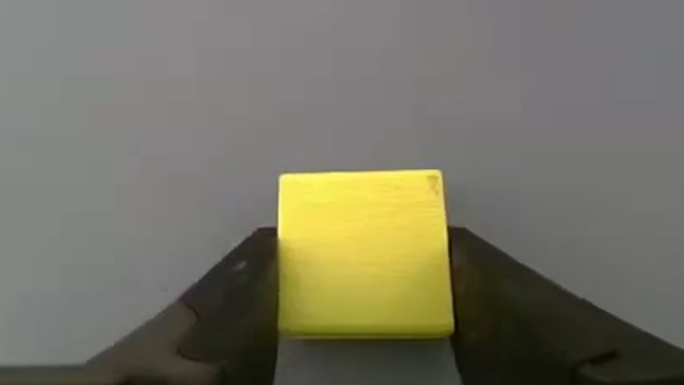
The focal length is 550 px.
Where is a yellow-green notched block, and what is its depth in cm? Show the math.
Location: (362, 219)
Opposite edges: (279, 256), (447, 253)
Apparent size = √((447 - 279)² + (256 - 253)²) = 168 px
Real size ≈ 2.9 cm
Depth = focal length · real size / apparent size = 550 · 2.9 / 168 = 9.5 cm
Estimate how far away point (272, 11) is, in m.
0.123
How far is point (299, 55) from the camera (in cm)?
11.8
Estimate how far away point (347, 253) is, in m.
0.096
